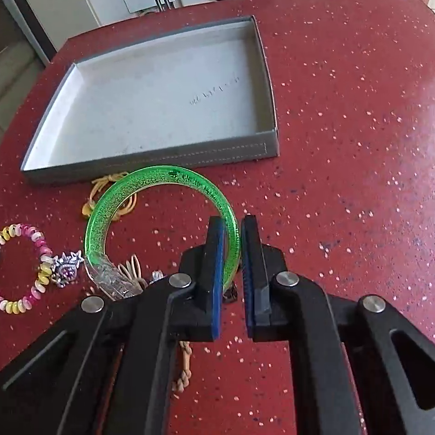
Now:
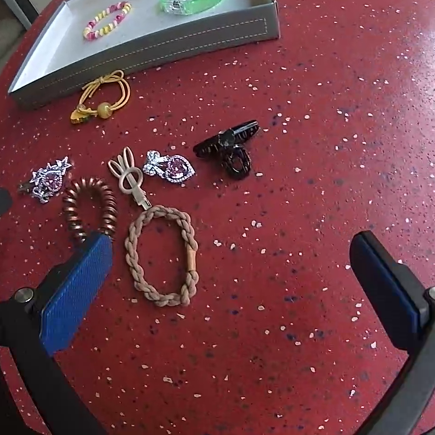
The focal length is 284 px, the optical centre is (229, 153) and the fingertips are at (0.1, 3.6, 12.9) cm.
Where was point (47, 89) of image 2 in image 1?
[57, 175]
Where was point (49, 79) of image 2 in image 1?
[58, 169]
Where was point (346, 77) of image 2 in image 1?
[334, 208]
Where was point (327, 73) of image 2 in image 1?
[317, 203]
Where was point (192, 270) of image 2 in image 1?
[186, 369]
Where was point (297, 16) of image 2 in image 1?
[298, 126]
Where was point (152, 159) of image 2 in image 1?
[155, 275]
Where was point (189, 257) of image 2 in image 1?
[185, 361]
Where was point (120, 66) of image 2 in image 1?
[127, 169]
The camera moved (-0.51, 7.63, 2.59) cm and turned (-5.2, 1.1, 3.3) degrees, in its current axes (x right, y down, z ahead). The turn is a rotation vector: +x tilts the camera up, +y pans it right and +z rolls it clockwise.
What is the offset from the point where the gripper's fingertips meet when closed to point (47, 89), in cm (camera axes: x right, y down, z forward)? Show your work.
In image 1: (57, 175)
Lens distortion: too large to triangulate
Estimated depth: about 24.1 cm
Right of the camera: about -18.6 cm
Down from the camera: about -6.6 cm
From the fingertips = (right, down, depth) - fingertips = (-18.6, -6.6, 24.1) - (0.1, 3.6, 12.9) = (-18.7, -10.2, 11.2) cm
Would closing now pinch that exact spot? no
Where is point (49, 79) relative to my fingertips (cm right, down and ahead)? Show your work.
In image 1: (58, 169)
Lens distortion: too large to triangulate
Estimated depth: about 23.1 cm
Right of the camera: about -17.8 cm
Down from the camera: about -7.3 cm
From the fingertips = (right, down, depth) - fingertips = (-17.8, -7.3, 23.1) - (0.1, 3.6, 12.9) = (-17.9, -10.9, 10.2) cm
Would closing now pinch that exact spot? no
